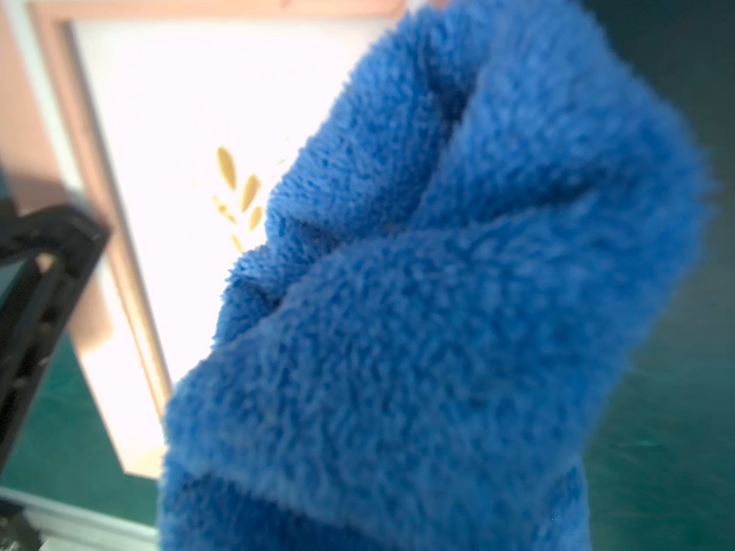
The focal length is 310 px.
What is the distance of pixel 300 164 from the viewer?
0.068 meters

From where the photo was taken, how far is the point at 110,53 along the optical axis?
0.089 metres

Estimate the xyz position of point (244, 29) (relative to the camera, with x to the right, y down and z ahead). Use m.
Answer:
(-0.033, -0.062, 0.083)

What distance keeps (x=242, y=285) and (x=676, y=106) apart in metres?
0.118

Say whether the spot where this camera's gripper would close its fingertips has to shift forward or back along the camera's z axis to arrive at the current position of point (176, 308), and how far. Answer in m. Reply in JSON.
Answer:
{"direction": "forward", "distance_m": 0.031}

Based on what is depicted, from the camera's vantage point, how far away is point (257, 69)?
86 millimetres

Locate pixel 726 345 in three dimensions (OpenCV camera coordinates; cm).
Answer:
(11.7, 2.1, 9.9)

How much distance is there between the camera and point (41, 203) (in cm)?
10.2

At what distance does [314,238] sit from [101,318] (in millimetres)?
108

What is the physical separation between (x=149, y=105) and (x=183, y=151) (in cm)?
1.4

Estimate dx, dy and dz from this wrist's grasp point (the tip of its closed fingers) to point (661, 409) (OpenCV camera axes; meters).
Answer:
(0.106, -0.004, 0.016)

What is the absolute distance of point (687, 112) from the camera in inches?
3.14

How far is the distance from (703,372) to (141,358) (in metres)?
0.211

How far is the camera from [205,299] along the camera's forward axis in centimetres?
12.2

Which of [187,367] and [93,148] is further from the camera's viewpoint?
[187,367]

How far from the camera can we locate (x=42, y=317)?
0.312 ft

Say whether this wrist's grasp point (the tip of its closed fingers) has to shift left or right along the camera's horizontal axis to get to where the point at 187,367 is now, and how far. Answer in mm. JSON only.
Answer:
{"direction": "left", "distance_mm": 82}

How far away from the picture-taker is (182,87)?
0.090 meters

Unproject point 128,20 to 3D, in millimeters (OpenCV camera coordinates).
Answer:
(-67, -66, 86)

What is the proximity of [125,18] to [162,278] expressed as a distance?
0.077 metres

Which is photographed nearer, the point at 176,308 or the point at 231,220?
the point at 231,220

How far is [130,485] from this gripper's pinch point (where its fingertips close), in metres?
0.202

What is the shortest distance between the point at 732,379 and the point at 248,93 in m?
0.178

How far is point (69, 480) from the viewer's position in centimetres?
21.4
